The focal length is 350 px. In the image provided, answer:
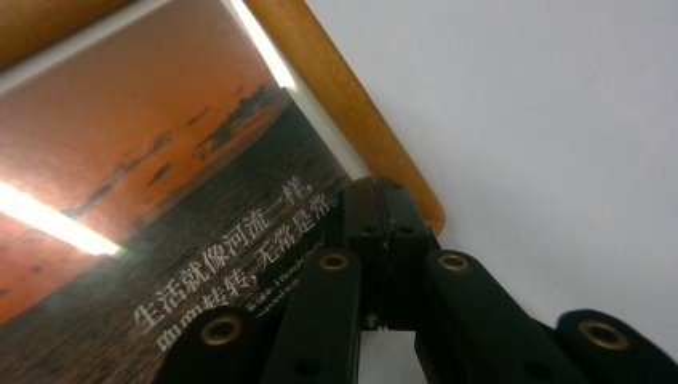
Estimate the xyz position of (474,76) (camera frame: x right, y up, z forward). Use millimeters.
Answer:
(67, 57, 172)

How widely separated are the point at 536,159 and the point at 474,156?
0.027m

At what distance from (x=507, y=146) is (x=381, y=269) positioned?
0.106 meters

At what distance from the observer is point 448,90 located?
16.8cm

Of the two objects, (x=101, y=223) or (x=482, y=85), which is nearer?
(x=101, y=223)

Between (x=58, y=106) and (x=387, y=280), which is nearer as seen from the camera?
(x=387, y=280)

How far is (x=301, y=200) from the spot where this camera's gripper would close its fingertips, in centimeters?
2.5

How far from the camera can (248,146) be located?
126mm

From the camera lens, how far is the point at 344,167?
0.136m

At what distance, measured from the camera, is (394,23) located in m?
0.190

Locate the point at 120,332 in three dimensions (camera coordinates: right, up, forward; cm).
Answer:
(-6.2, -4.0, 9.8)

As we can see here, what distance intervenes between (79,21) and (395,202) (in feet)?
0.421

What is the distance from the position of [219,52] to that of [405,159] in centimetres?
8.3

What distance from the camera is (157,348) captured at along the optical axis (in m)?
0.098

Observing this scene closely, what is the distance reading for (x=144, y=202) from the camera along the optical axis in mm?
112

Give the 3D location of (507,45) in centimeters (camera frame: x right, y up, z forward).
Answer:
(8.8, 7.6, 18.0)

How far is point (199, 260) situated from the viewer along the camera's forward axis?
10.9 centimetres

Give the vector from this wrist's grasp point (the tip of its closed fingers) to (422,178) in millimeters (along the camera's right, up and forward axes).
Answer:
(25, 12, 28)

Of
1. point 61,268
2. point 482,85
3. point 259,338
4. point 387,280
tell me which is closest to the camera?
point 259,338

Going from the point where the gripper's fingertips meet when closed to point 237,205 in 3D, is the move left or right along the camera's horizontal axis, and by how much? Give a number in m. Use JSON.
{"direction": "left", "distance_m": 0.043}

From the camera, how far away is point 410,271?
0.078 m

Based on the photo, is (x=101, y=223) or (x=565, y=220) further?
(x=565, y=220)

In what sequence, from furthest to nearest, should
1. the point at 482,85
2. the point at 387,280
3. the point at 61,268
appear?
1. the point at 482,85
2. the point at 61,268
3. the point at 387,280

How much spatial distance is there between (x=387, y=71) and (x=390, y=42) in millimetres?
20

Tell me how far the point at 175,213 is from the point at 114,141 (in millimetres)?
32

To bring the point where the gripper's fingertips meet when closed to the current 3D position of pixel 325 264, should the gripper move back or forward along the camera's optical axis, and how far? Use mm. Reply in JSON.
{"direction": "back", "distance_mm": 40}

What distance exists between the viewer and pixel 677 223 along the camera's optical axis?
13.6 cm
